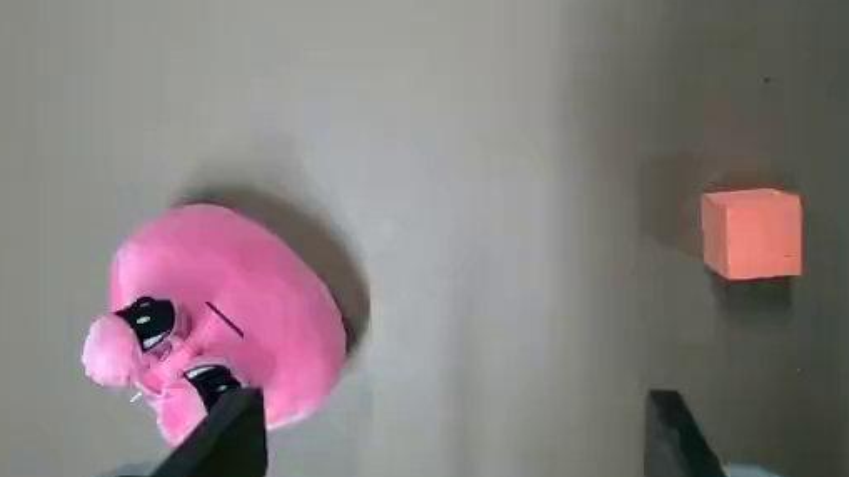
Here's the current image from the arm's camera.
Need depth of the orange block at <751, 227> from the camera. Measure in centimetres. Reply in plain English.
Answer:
It's 50.4 cm away.
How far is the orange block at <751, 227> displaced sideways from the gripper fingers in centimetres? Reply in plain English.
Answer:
For the orange block at <751, 227>: 20.4 cm right.
